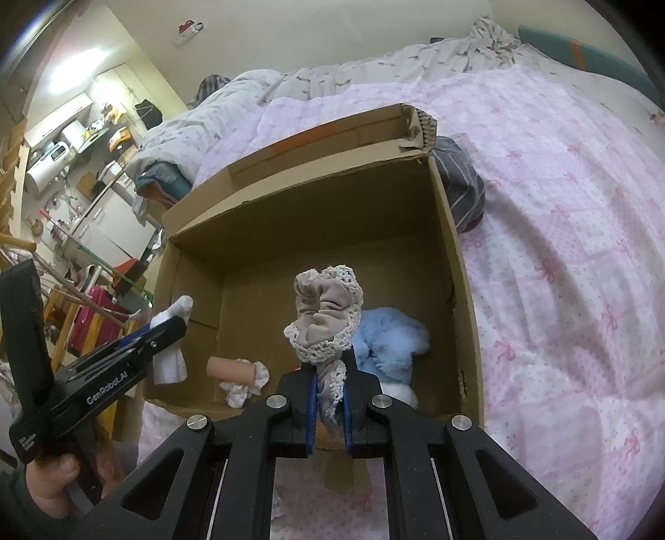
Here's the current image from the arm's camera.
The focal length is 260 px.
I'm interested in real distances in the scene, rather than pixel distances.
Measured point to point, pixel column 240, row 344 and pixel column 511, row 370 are 28.5 centimetres apart.
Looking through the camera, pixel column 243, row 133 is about 60.5 centimetres away.
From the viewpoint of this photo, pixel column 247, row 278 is 31.8 centimetres away.
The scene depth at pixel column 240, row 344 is 28.5 centimetres.
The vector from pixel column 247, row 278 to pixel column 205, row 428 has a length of 27.0 centimetres.
